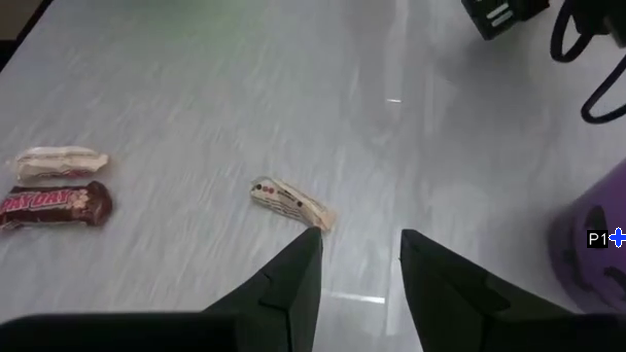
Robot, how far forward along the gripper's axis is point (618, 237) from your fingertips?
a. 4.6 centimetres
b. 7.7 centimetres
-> b
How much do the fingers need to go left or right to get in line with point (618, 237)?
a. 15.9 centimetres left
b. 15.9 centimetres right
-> b
